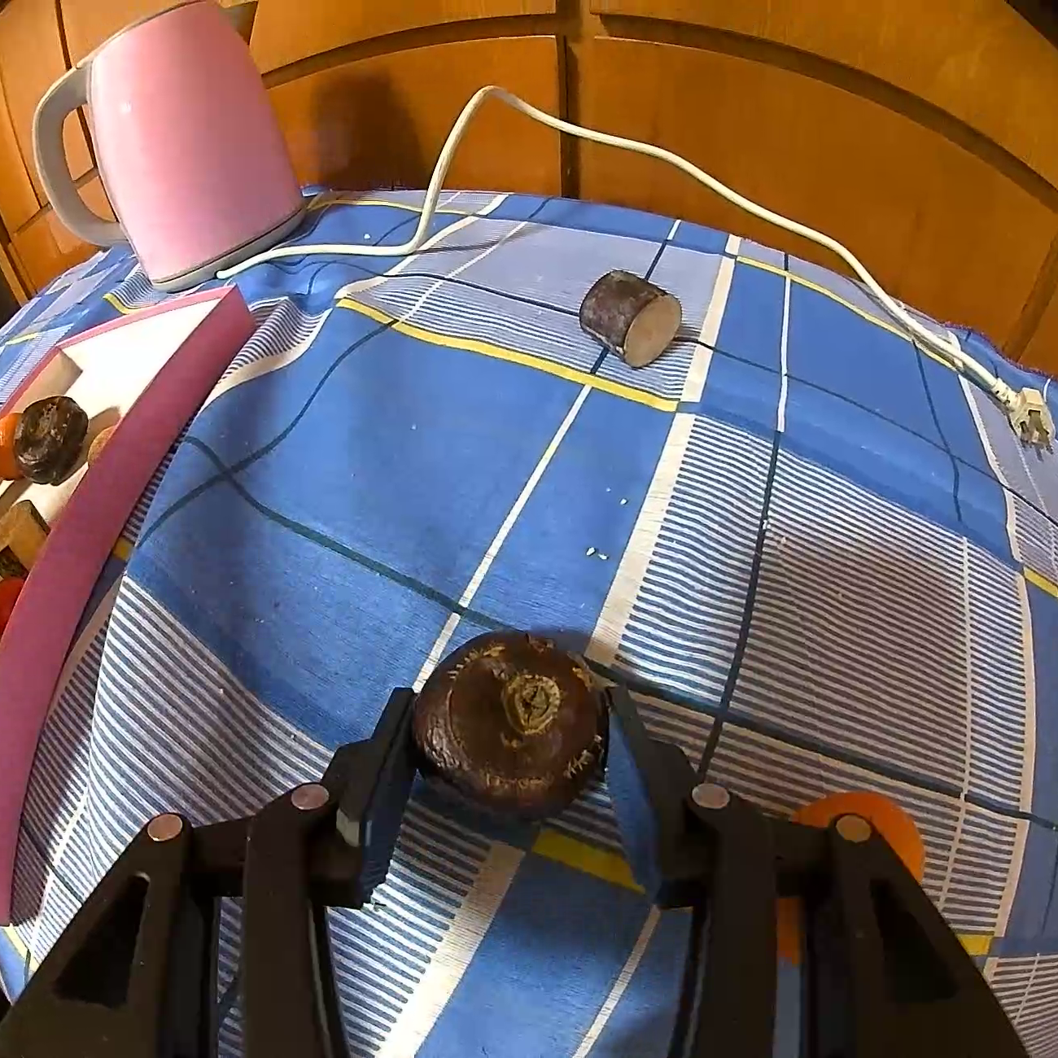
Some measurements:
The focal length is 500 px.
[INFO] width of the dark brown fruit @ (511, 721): 41 millimeters
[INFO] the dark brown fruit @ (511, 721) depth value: 102 millimeters
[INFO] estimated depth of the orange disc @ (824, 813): 83 millimeters
